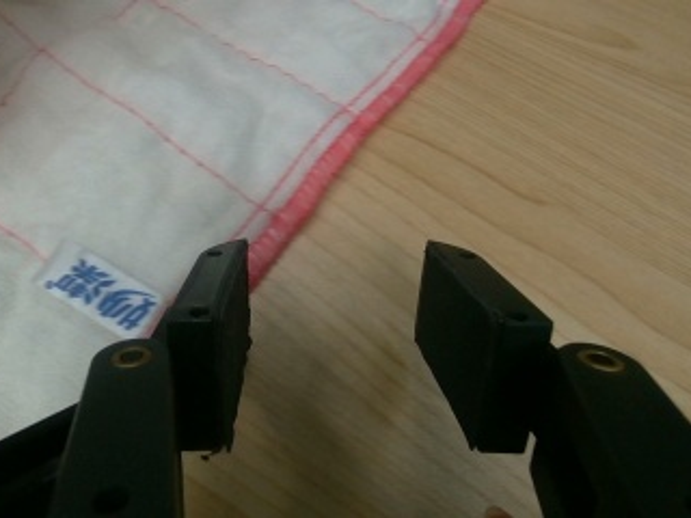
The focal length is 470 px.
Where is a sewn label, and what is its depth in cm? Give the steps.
Position in the image: (78, 277)
Opposite edges: (86, 313), (114, 267)
Size in pixels = √((114 − 86)² + (313 − 267)²) = 54 px
Real size ≈ 1.3 cm
Depth = focal length × real size ÷ size in pixels = 470 × 1.3 ÷ 54 = 11.3 cm
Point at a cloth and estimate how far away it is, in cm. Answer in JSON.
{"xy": [139, 130], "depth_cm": 13.9}
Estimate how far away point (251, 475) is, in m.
0.10
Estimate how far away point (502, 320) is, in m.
0.07
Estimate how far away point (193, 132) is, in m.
0.14
